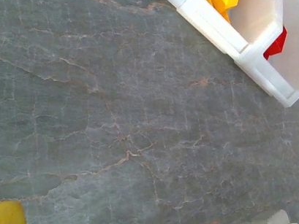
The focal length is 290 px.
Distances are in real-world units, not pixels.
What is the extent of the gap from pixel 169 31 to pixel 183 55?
0.034 m

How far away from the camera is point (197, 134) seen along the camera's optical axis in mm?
333

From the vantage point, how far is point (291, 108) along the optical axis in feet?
1.662

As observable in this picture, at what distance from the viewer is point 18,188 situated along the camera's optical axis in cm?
20.4

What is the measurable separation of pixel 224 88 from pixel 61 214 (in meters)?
0.267

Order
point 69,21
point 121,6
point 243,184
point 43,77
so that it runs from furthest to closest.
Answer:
point 243,184, point 121,6, point 69,21, point 43,77

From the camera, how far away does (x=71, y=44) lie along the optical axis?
0.855 feet

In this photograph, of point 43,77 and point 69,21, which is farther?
point 69,21

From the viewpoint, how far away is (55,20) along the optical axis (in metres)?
0.257

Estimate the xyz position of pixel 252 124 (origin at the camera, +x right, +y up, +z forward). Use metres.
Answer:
(0.150, -0.018, 0.413)

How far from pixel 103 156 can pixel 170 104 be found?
0.343ft

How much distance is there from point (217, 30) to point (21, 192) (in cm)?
27.8

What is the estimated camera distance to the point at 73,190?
0.228 metres

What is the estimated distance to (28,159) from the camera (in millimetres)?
213

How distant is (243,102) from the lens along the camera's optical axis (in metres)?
0.413

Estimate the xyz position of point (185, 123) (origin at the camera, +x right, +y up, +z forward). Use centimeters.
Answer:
(4.1, -1.3, 32.6)

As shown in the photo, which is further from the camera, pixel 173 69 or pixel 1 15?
pixel 173 69
